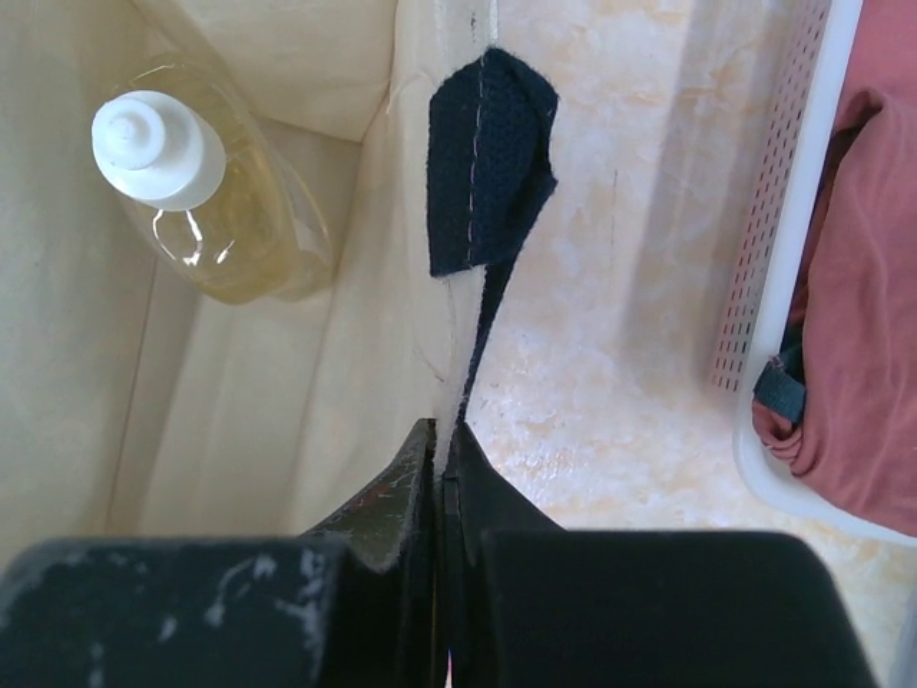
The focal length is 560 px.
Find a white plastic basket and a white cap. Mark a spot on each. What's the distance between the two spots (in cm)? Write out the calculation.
White plastic basket: at (813, 68), depth ≈ 25.8 cm
White cap: at (158, 151), depth ≈ 14.6 cm
Offset in the image plane ≈ 25.6 cm
Depth offset = 25.8 - 14.6 = 11.2 cm
Distance = √(offset in the image plane² + depth offset²) = √(25.6² + 11.2²) = 27.9 cm
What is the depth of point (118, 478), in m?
0.319
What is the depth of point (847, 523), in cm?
26.6
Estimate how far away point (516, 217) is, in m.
0.100
